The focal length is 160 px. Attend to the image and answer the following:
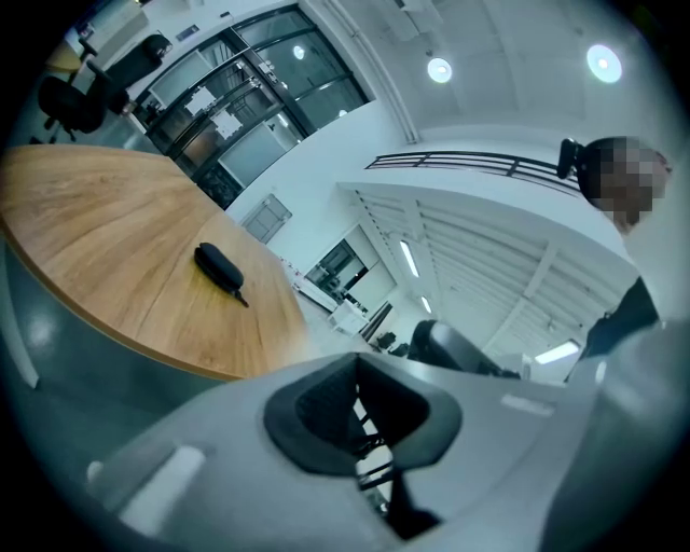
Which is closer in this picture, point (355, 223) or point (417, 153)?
point (417, 153)

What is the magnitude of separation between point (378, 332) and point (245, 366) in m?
6.273

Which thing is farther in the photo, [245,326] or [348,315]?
[348,315]

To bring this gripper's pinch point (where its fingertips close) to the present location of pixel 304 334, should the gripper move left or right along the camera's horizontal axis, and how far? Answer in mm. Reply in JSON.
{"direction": "left", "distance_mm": 185}

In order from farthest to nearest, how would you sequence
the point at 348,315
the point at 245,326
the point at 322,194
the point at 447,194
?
the point at 348,315, the point at 322,194, the point at 447,194, the point at 245,326

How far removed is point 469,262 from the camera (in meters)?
2.270

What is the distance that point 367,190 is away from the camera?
9.073ft

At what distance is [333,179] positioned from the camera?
332.0 cm

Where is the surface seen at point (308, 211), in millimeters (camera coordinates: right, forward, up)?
(-969, 3392, 1352)

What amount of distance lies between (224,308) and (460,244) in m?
2.708

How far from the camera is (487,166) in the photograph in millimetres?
1539

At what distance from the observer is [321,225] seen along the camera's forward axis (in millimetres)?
3689

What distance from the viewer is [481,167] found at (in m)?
1.594

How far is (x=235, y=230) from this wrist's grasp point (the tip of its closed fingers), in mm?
973

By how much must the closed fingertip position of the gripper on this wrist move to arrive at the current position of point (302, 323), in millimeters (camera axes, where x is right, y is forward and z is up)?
(-211, 513, -153)

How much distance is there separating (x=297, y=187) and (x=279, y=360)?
11.474 ft

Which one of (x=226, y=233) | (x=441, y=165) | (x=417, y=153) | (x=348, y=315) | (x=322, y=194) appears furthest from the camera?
(x=348, y=315)

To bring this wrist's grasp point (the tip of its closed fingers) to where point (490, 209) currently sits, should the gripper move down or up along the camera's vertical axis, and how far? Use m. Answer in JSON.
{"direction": "up", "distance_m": 0.648}

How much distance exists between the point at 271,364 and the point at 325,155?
12.583 feet

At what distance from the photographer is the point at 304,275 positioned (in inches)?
157.71

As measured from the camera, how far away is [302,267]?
392.9 centimetres

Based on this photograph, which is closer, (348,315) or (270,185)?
(270,185)

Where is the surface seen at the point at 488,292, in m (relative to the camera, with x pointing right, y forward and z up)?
(2.324, 2.293, -0.339)

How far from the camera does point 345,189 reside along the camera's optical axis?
11.301ft

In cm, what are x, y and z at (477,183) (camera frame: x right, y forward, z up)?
(125.7, 128.5, 90.5)

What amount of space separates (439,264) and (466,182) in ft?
6.408

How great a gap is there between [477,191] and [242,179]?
3.966 m
